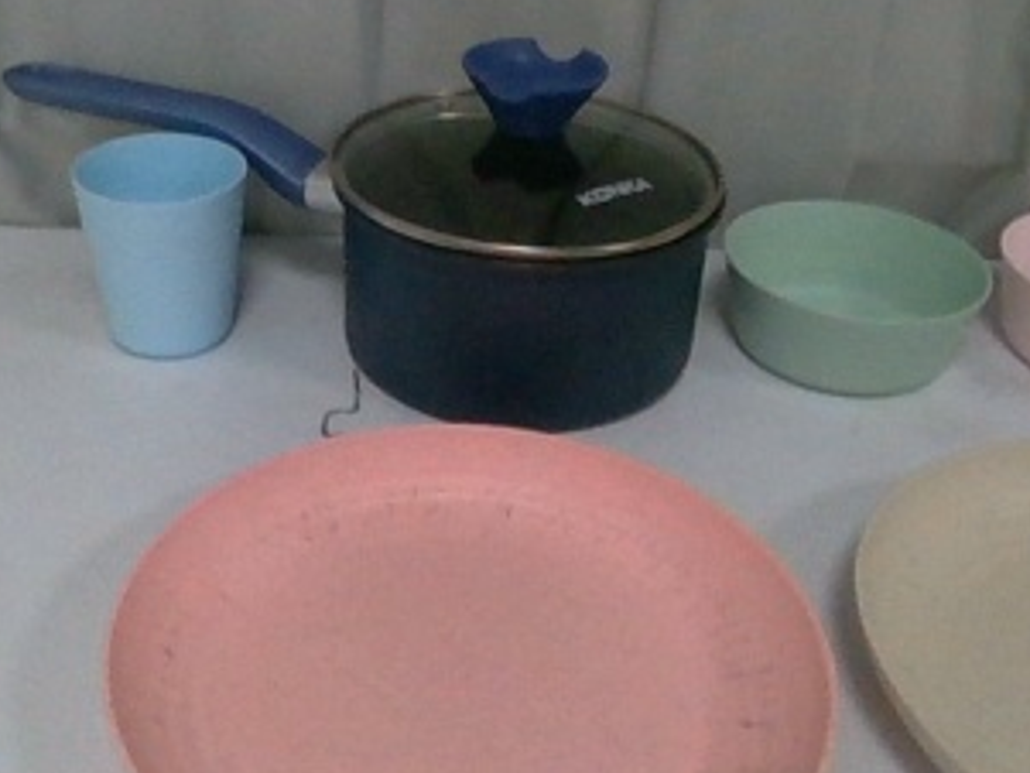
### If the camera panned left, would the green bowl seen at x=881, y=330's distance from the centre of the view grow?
yes

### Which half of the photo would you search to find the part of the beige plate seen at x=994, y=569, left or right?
right

